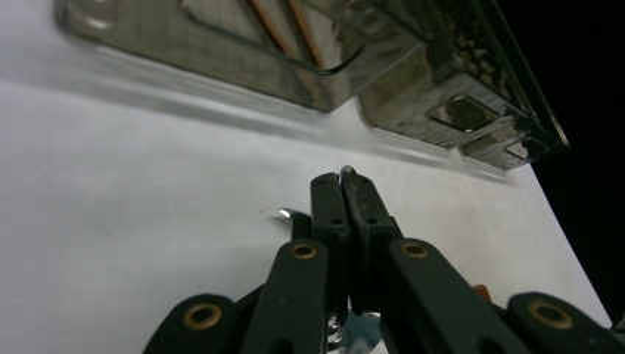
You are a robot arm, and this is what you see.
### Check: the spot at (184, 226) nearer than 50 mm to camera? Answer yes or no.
no

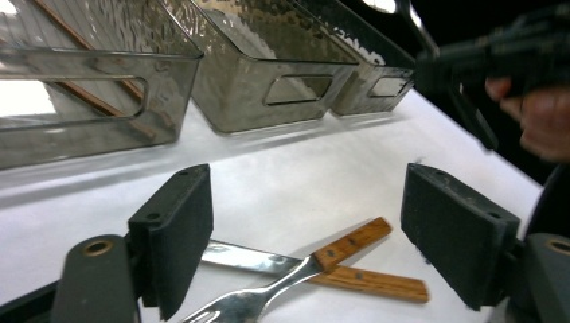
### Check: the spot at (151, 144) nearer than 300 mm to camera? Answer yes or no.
yes

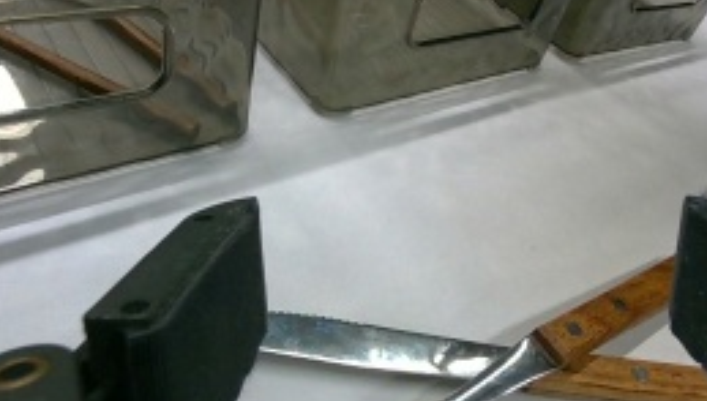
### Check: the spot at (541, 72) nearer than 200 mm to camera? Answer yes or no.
no

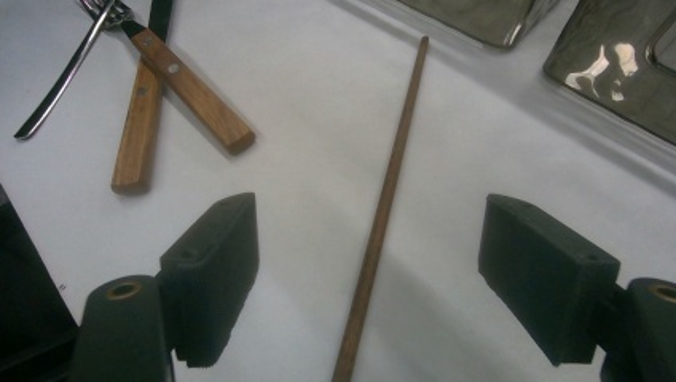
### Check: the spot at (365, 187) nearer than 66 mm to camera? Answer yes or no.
no

